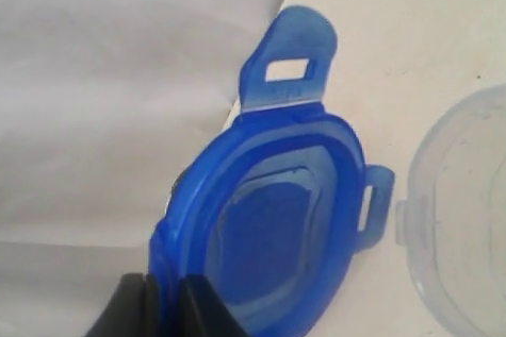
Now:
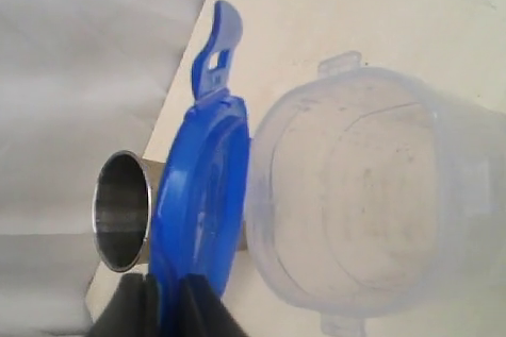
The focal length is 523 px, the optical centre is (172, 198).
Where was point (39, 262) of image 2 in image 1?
[91, 274]
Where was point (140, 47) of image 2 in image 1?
[211, 54]
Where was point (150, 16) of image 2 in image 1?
[225, 22]
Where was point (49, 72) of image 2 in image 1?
[117, 78]
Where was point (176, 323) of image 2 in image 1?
on the gripper
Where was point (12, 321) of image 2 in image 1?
[59, 334]
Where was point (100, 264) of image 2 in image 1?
hidden
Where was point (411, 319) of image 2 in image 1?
out of view
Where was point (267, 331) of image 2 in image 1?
out of view
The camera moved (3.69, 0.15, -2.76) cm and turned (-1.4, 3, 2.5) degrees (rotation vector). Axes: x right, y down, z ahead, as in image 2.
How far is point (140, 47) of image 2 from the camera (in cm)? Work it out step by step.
Match in image 1: (211, 54)
Lens distortion: small
With the camera's turn undone = (211, 54) rotated by (1.4, -3, -2.5) degrees = (177, 40)
Parallax in x = 177 - 140 = 37 px
Pixels from centre = 177 - 172 = 5 px
Depth = (focal length * move right - pixels from centre * move ahead) / parallax = (523 * 3.69 - 5 * (-2.76)) / 37 = (1929.87 - (-13.8)) / 37 = 1943.67 / 37 = 52.5 cm
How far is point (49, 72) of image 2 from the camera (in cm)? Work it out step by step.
Match in image 1: (117, 78)
Lens distortion: small
With the camera's turn undone = (117, 78) rotated by (1.4, -3, -2.5) degrees = (83, 67)
Parallax in x = 83 - 49 = 34 px
Pixels from centre = 83 - 172 = -89 px
Depth = (focal length * move right - pixels from centre * move ahead) / parallax = (523 * 3.69 - (-89) * (-2.76)) / 34 = (1929.87 - 245.64) / 34 = 1684.23 / 34 = 49.5 cm
